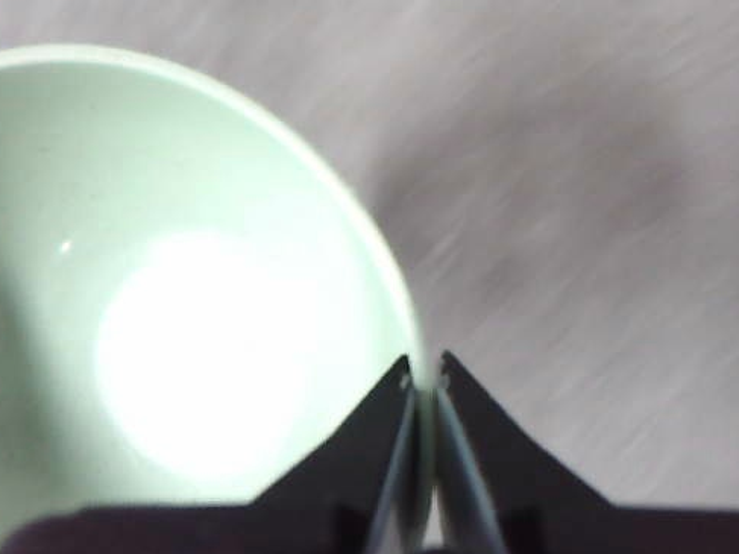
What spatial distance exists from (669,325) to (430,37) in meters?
0.160

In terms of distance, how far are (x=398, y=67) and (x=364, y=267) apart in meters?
0.175

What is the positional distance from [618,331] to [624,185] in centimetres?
5.6

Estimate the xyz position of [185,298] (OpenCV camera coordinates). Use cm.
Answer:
(-4.6, 0.5, 17.7)

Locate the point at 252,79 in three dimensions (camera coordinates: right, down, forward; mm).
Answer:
(-56, -96, 333)

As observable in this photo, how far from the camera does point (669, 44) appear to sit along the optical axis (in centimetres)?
25.7

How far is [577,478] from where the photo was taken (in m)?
0.087

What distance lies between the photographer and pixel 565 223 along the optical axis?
0.855ft

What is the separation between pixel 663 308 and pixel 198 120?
0.175 metres

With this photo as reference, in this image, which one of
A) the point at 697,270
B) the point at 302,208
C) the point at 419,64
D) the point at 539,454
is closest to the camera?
the point at 539,454

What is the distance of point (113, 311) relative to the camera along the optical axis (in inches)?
7.05

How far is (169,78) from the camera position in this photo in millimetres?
144

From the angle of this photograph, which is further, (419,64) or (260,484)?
(419,64)

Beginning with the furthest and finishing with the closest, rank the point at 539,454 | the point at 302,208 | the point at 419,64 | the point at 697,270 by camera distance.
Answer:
1. the point at 419,64
2. the point at 697,270
3. the point at 302,208
4. the point at 539,454

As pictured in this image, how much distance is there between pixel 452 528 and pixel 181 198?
0.341 feet

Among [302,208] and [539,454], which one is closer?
[539,454]

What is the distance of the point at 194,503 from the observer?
0.582 feet

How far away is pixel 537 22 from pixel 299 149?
0.179 m

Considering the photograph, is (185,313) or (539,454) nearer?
(539,454)

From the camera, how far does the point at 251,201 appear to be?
0.166 m

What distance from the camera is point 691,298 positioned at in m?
0.239

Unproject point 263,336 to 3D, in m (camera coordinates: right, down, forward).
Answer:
(-0.026, 0.015, 0.176)

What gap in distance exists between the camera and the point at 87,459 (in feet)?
0.590
